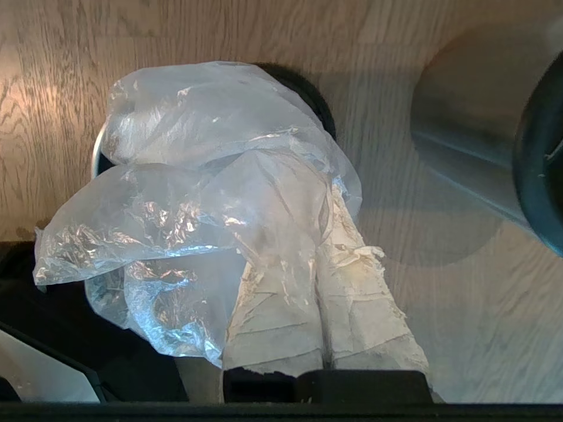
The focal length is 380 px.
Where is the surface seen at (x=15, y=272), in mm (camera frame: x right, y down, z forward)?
(-425, 99, 589)

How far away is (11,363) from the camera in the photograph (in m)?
0.454

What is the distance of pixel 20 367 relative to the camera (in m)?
0.455

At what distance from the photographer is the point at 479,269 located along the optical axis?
620 millimetres

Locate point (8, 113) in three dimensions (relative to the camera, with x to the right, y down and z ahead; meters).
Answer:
(-0.461, -0.165, 0.622)

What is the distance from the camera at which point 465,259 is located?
0.618 metres

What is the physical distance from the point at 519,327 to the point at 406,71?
1.524ft

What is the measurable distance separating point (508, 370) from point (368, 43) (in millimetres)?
599

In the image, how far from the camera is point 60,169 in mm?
642

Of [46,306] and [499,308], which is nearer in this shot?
[46,306]

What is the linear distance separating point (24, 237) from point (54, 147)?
189 millimetres

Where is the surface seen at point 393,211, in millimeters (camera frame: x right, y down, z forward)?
(176, 1, 607)

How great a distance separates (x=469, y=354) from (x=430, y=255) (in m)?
0.204

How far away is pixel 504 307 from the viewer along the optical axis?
0.636 m

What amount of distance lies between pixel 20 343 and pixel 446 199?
61.4cm

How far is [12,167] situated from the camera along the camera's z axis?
650 millimetres

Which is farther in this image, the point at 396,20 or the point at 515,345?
the point at 515,345

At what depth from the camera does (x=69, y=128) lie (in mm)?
620

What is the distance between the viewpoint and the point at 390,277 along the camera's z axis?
25.12 inches

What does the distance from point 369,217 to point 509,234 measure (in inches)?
8.59

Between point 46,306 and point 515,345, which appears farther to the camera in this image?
point 515,345
